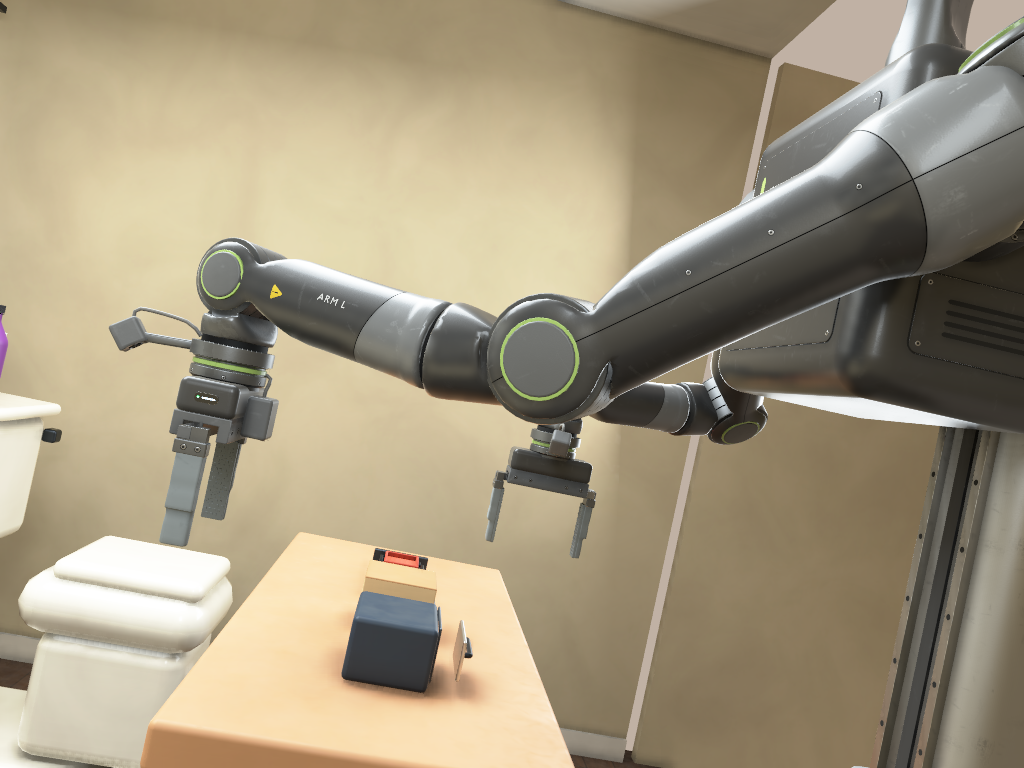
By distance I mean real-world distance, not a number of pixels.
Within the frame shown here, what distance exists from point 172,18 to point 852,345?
2.806m

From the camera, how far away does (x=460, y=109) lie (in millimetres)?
2819

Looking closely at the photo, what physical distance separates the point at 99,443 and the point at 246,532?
56.8cm

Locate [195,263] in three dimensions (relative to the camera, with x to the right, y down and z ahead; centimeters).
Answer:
(-106.9, -40.7, 273.0)

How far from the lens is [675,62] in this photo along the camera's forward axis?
9.516 feet

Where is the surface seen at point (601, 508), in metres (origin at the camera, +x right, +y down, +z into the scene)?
(0.320, 0.446, 2.892)

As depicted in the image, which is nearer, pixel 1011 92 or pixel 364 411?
pixel 1011 92

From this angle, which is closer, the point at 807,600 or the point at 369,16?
the point at 369,16

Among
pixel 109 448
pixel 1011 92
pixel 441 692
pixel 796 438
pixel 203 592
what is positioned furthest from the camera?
pixel 796 438

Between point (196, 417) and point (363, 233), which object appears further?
point (363, 233)

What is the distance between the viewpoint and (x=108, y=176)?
2.696 metres

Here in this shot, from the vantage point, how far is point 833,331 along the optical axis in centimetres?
60.8

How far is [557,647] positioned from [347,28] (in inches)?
89.81

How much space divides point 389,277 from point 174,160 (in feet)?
2.661

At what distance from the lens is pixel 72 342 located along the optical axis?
8.826ft

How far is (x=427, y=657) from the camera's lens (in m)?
1.113

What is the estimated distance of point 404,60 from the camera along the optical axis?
9.174ft

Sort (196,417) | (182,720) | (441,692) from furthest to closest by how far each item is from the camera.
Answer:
1. (441,692)
2. (182,720)
3. (196,417)

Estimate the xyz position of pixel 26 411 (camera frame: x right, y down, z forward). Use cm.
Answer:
(-131.7, 7.5, 219.2)

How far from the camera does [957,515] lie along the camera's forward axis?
730 millimetres

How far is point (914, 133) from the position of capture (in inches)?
18.66

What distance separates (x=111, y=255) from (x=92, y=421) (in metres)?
0.558

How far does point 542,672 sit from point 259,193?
1.938m
